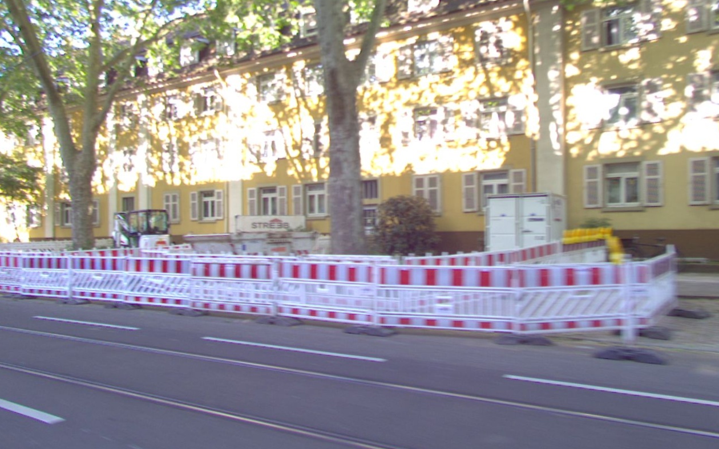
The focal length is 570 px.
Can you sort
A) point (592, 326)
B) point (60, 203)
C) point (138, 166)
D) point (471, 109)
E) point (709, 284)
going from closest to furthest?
point (592, 326), point (709, 284), point (471, 109), point (138, 166), point (60, 203)

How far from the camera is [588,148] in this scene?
70.8 ft

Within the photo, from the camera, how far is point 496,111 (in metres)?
23.1

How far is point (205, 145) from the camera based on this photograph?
106 ft

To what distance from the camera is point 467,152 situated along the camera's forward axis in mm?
23579

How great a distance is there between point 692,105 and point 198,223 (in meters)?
24.4

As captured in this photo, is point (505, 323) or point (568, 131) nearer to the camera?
point (505, 323)

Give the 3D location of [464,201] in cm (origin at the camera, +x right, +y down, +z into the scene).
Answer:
(434, -90, 2360)

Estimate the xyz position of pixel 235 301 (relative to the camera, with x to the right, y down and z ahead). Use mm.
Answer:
(-2244, 1357, 10327)

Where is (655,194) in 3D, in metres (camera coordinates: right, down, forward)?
(10.53, -1.03, 20.26)

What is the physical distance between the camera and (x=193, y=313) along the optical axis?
35.9 feet

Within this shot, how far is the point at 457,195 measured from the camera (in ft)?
78.1

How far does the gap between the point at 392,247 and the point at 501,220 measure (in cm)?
467

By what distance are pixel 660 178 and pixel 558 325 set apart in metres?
13.3

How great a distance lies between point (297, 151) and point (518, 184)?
11.4 meters

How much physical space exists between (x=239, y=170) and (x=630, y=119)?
18983mm

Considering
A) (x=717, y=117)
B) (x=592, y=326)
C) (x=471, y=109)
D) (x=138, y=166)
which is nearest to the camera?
(x=592, y=326)

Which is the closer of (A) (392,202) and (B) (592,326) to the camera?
(B) (592,326)

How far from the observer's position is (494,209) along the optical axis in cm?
1963

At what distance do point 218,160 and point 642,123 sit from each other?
68.8ft

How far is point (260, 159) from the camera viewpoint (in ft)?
98.1

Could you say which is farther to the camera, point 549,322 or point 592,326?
point 549,322

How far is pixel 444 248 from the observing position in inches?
948
